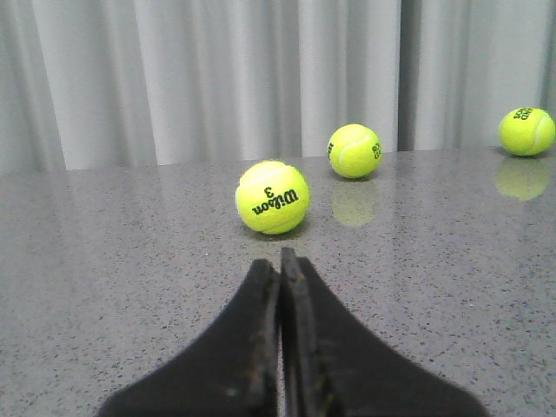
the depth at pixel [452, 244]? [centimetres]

approximately 35.7 centimetres

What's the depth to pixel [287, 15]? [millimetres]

approximately 616 millimetres

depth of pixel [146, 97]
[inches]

approximately 25.4 inches

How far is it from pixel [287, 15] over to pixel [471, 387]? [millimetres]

approximately 540 millimetres

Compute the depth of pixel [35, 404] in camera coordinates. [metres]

approximately 0.220 metres

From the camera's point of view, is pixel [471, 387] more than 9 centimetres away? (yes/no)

yes

